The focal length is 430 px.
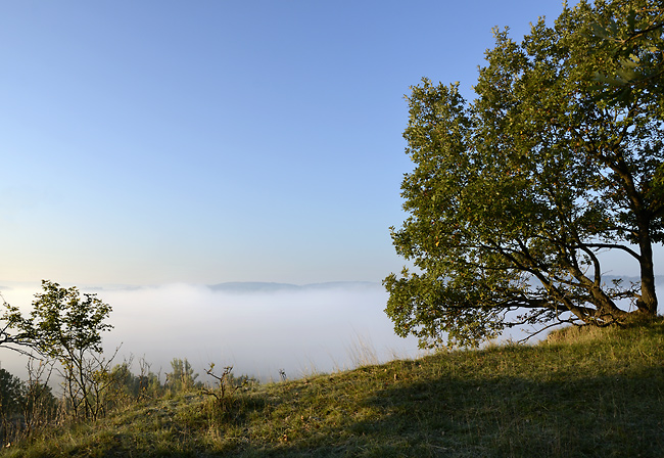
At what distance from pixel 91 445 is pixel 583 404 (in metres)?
10.4

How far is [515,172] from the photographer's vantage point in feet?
47.5

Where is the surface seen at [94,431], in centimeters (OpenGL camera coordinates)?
(-558, -476, -1002)

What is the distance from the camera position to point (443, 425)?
8.59 meters

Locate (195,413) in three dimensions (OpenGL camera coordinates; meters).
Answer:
(-3.35, -4.52, -10.47)

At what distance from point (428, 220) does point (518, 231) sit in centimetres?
272

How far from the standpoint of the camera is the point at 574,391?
9750 mm

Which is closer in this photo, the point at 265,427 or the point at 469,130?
the point at 265,427

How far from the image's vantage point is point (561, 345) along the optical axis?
1370 cm

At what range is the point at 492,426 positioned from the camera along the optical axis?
8.27 metres

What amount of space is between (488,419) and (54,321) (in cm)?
1453

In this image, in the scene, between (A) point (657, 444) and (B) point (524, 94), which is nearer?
(A) point (657, 444)

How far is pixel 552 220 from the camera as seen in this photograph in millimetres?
13938

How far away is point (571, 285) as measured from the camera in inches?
578

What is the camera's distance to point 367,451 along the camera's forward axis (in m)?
7.58

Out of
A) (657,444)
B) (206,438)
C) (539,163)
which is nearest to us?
(657,444)

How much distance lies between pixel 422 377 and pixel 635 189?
10.4 m

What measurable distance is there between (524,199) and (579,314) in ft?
17.4

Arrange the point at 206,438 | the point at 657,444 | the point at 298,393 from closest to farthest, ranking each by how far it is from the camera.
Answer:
the point at 657,444, the point at 206,438, the point at 298,393

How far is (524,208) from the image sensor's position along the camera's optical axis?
492 inches

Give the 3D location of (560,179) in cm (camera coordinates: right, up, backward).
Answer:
(744, 162, -1391)

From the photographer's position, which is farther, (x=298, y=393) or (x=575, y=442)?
(x=298, y=393)

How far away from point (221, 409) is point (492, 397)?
255 inches
